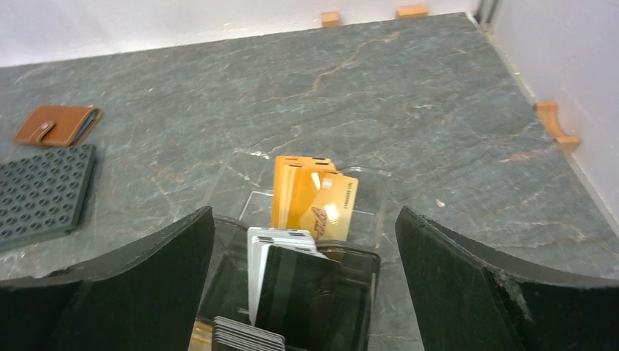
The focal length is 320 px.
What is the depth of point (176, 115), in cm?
46.4
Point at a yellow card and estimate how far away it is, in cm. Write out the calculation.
Location: (323, 195)
Edges: (290, 199), (352, 211)
Span in pixels = sqrt((352 - 290)^2 + (211 - 199)^2) = 63 px
True span: about 5.9 cm
Distance from the camera = focal length * true span / span in pixels = 320 * 5.9 / 63 = 30.0 cm
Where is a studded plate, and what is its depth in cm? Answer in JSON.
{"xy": [44, 179], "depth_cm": 39.1}
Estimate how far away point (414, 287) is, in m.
0.12
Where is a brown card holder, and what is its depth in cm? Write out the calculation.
Location: (57, 126)
Edges: (22, 125), (92, 125)
Span in pixels = 92 - 22 = 70 px
True span: about 10.4 cm
Distance from the camera = focal length * true span / span in pixels = 320 * 10.4 / 70 = 47.5 cm
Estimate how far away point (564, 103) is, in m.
0.41
